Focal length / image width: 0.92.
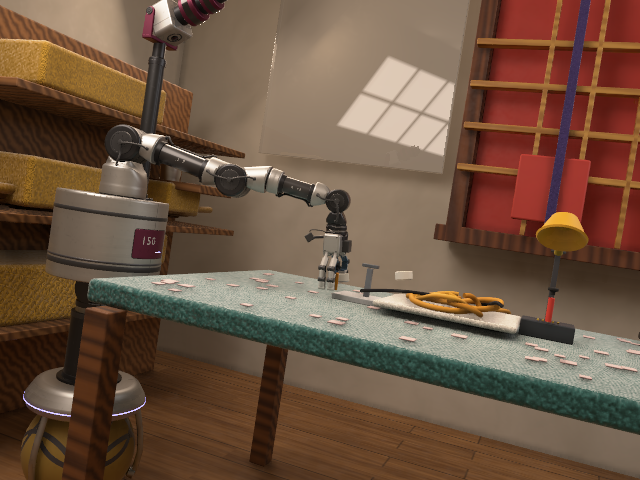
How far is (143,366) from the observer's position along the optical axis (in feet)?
11.003

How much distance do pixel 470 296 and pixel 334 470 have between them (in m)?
1.194

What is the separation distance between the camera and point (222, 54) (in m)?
3.802

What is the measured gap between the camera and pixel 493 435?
10.313 ft

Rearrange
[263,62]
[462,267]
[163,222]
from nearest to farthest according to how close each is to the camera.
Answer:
[163,222] → [462,267] → [263,62]

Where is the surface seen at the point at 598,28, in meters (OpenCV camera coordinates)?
(1.297, -0.985, 2.770)

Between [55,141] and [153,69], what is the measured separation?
2.666 feet

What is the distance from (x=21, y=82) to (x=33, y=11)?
46.00 inches

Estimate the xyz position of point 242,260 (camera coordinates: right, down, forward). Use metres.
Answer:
(-0.484, 0.128, 3.713)

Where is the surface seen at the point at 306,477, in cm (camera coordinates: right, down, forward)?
(-5.3, 93.4, 233.9)

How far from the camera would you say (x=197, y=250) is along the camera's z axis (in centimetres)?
383.4

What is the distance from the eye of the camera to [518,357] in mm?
1280

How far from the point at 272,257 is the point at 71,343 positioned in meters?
1.877

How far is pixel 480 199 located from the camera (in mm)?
2945

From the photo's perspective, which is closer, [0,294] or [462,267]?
[0,294]

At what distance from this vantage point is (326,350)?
1.241m

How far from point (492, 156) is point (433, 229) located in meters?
0.549

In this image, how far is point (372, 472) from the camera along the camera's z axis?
8.146 feet

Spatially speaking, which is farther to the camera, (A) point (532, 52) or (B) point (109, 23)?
(B) point (109, 23)

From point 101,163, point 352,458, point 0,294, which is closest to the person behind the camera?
point 0,294

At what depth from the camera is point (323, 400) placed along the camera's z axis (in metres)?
3.375

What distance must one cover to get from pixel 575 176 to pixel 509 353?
1.603 metres

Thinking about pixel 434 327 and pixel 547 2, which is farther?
pixel 547 2
